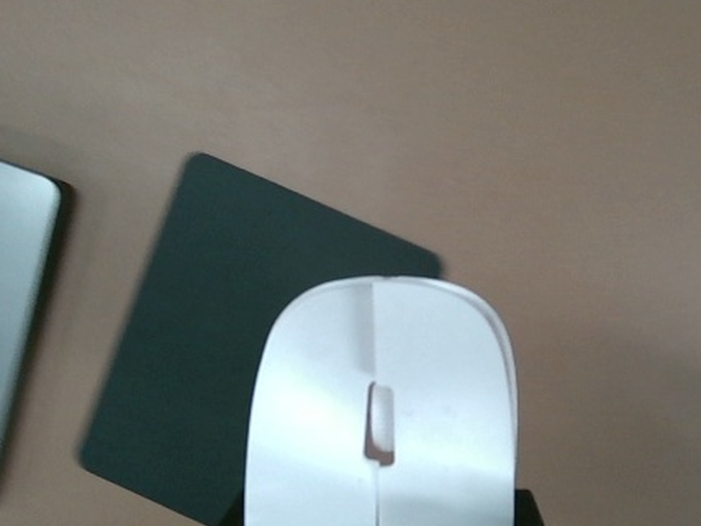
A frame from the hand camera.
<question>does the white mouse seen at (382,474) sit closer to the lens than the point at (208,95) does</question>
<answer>yes</answer>
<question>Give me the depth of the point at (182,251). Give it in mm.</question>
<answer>387 mm</answer>
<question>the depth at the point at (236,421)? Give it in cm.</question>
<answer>38.6 cm</answer>
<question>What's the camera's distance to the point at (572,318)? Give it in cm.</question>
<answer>35.0 cm</answer>
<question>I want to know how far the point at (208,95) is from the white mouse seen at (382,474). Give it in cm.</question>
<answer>29.9 cm</answer>
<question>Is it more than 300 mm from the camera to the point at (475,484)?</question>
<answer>no</answer>
